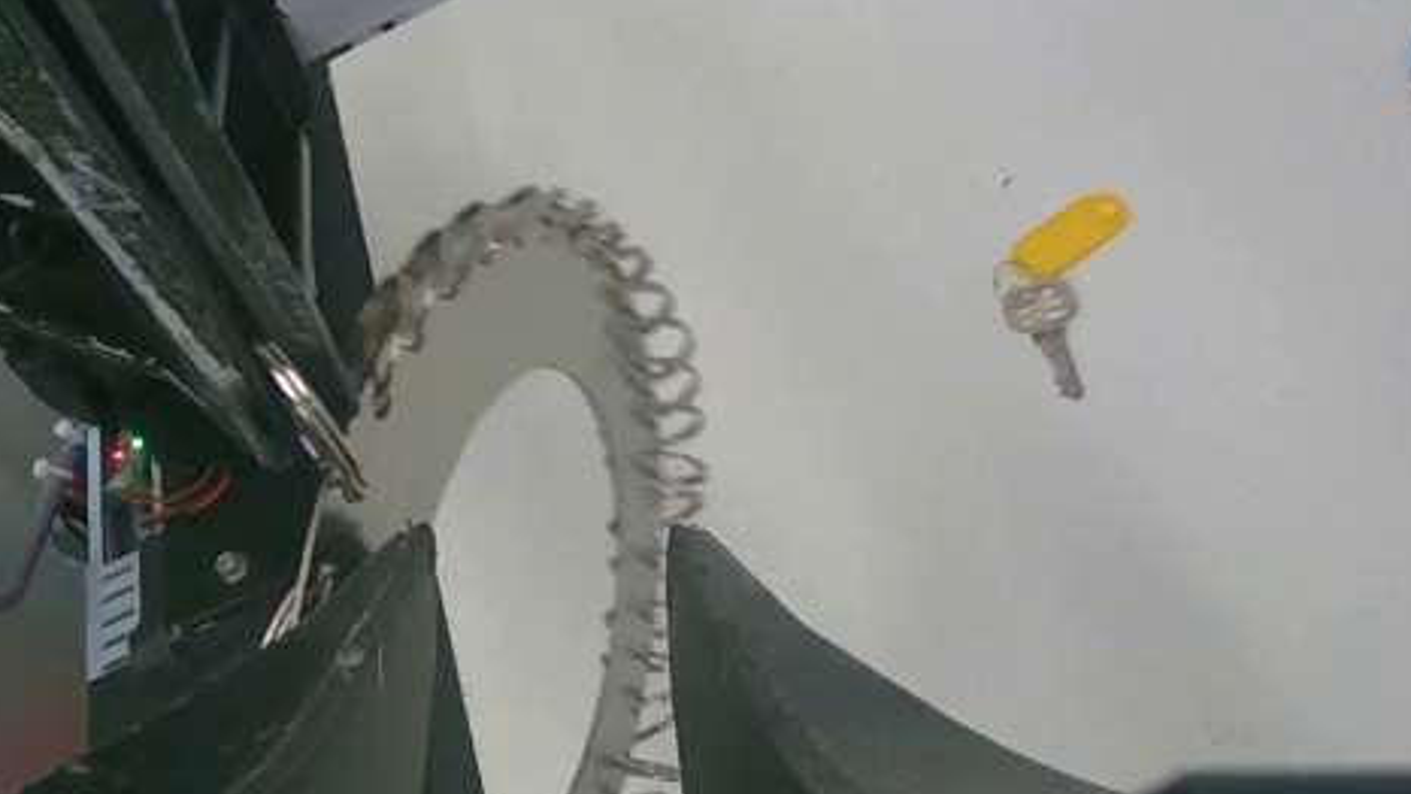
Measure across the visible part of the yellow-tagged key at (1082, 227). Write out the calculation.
Real size: about 4.7 cm
Edges: (1023, 269), (1122, 199)
Size in pixels = sqrt((1122 - 1023)^2 + (269 - 199)^2) = 121 px
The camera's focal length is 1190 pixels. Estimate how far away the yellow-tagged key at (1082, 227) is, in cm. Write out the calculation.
Distance from the camera = focal length * real size / size in pixels = 1190 * 4.7 / 121 = 46.2 cm
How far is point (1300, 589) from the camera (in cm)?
35.8
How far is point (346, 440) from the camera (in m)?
0.13
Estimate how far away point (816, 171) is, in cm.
51.2
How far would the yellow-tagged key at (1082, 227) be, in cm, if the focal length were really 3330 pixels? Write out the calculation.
Distance from the camera = focal length * real size / size in pixels = 3330 * 4.7 / 121 = 129.3 cm
